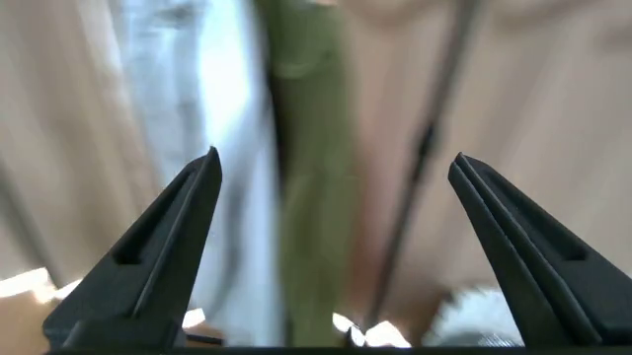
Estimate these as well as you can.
Q1. How far is the spot at pixel [84, 74] from me, looking through this camera? Give it in cm. Answer in a sentence.
A1. The image puts the spot at pixel [84, 74] at a depth of 53.9 centimeters.

Q2. Of the two, the spot at pixel [52, 35] and the spot at pixel [58, 164], which is closest to the camera? Answer in a sentence.
A2. Checking the spot at pixel [52, 35] against the spot at pixel [58, 164], the one with less depth is the spot at pixel [52, 35].

Q3. Give me the range from the camera to the spot at pixel [52, 39]. Give it in cm. Answer in a sentence.
A3. The distance between the lens and the spot at pixel [52, 39] is 49.9 centimeters.

